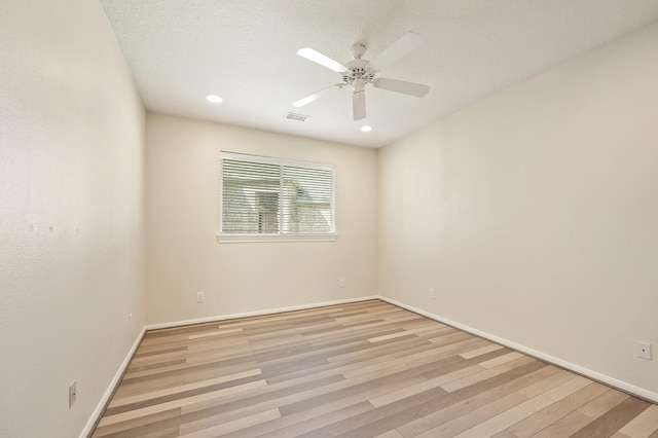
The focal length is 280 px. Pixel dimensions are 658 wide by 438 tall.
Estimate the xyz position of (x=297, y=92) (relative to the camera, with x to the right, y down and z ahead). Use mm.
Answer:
(-321, -1299, 2812)

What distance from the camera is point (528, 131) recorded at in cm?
262

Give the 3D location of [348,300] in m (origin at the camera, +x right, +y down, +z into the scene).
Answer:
(0.30, 1.31, 4.41)

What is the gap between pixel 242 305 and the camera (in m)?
3.69

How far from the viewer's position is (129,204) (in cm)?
248

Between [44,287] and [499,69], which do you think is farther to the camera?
[499,69]

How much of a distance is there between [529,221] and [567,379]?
1.31 meters

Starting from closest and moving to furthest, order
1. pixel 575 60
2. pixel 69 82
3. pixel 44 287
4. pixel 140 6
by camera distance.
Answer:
pixel 44 287, pixel 69 82, pixel 140 6, pixel 575 60

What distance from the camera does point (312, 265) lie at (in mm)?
4180

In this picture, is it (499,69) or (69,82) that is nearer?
(69,82)

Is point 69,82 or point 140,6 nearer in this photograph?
point 69,82

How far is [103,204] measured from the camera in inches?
71.9

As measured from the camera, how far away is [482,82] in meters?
2.68

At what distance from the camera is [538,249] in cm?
253

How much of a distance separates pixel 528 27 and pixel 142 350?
4.24 m

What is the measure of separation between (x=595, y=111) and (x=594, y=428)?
223cm

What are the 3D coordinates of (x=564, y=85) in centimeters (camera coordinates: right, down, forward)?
(203, -114, 236)

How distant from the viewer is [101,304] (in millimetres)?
1767

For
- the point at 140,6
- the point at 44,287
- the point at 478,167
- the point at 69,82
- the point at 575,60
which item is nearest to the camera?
the point at 44,287

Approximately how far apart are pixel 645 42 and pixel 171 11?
3.26m

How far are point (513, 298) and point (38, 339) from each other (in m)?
3.42

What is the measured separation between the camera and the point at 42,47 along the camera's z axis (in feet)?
3.67

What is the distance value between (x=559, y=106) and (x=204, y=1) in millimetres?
2898
